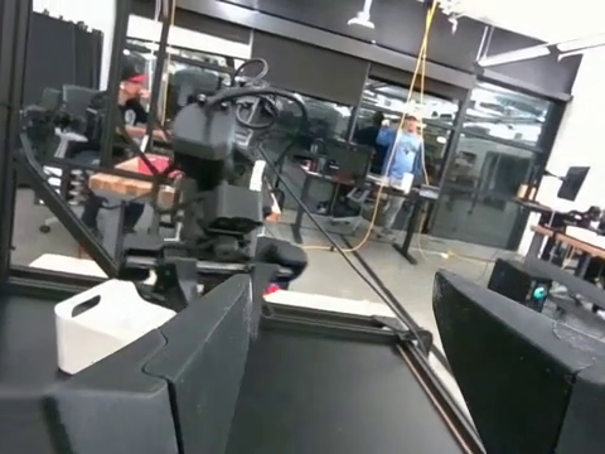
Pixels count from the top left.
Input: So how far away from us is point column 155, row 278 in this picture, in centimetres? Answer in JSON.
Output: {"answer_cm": 39.6}
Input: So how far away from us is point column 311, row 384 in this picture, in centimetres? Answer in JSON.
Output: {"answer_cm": 64.0}
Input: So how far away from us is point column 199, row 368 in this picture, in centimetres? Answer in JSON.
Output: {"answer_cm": 7.0}
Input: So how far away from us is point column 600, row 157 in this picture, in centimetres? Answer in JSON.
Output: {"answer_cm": 414.2}
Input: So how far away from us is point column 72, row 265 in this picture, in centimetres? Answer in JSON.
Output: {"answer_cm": 85.1}
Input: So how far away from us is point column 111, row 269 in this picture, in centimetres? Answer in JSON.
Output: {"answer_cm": 73.3}
